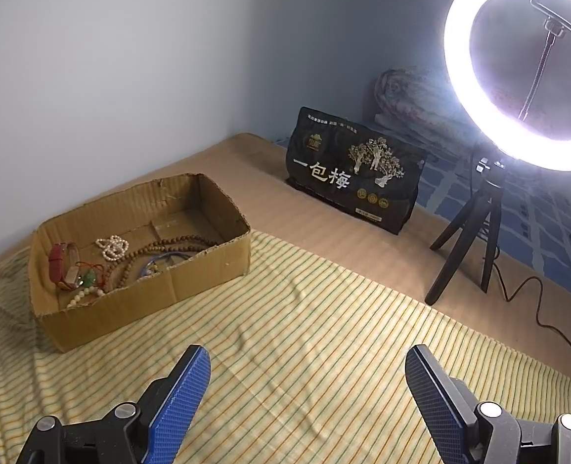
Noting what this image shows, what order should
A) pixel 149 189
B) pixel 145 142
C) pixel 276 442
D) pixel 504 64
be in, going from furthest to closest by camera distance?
pixel 145 142 > pixel 149 189 > pixel 504 64 > pixel 276 442

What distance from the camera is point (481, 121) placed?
291 mm

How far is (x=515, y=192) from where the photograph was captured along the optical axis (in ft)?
2.689

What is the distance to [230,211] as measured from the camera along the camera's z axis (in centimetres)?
37.2

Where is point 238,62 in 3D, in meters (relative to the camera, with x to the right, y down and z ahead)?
(-0.110, -0.385, 0.606)

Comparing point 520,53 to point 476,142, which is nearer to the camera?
point 520,53

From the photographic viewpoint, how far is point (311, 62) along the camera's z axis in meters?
0.779

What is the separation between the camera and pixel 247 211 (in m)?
0.481

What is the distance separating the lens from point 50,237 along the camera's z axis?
0.322m

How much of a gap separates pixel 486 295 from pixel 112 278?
519 millimetres

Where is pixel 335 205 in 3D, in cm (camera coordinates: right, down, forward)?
(8.6, -4.6, 52.7)

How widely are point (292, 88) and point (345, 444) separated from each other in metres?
0.816

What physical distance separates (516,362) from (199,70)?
2.397 feet

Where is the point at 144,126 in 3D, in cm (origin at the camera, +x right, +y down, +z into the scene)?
(-27.1, -20.8, 51.7)

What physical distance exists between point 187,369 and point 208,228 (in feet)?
1.120

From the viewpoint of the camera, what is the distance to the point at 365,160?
0.463 meters

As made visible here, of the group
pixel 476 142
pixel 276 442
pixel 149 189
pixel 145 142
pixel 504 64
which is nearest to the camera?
pixel 276 442

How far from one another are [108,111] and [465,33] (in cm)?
54.9

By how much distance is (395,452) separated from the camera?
0.198 metres

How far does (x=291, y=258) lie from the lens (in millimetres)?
394

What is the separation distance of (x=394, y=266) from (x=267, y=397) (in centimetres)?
26.2

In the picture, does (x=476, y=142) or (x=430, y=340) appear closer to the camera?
(x=430, y=340)

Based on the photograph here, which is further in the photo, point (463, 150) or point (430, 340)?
point (463, 150)
